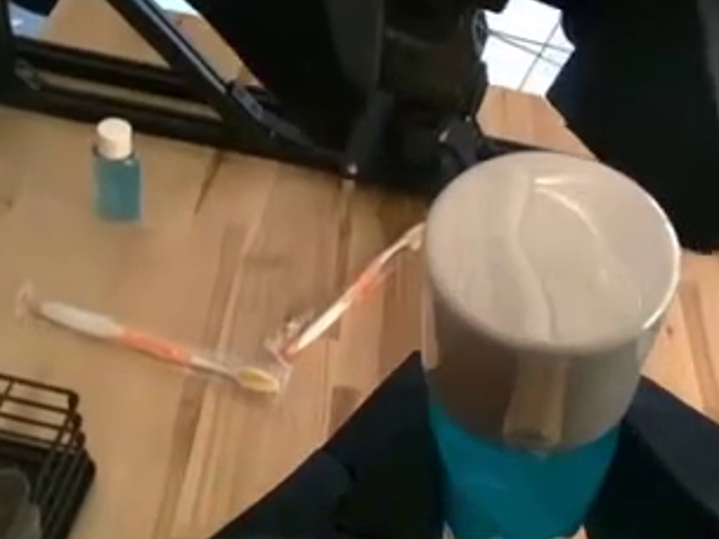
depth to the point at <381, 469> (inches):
2.8
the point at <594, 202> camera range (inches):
2.6
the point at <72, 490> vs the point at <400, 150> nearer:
point at <72, 490>
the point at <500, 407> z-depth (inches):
2.6
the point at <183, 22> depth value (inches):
31.3
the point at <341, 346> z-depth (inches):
23.5
